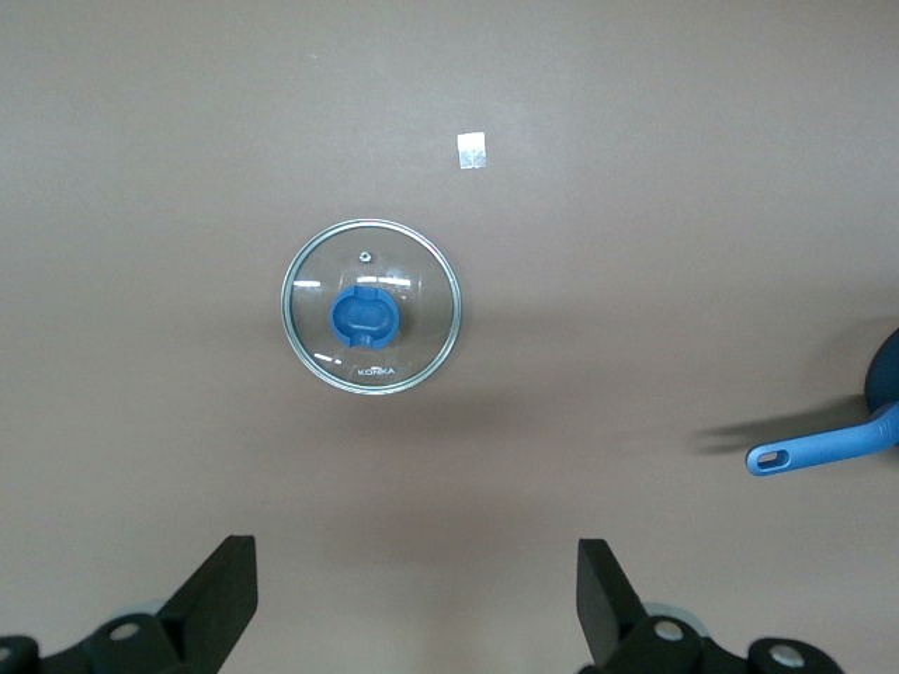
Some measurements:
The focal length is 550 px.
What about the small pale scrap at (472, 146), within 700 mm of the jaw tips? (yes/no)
yes

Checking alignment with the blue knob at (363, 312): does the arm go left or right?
left

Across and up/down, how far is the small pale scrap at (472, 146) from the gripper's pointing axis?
right: 0.027 m / up: 0.212 m

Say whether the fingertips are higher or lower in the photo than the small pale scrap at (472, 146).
lower

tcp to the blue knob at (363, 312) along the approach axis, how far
0.315 m

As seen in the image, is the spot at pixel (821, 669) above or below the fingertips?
below

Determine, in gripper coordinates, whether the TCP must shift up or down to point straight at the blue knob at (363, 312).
up

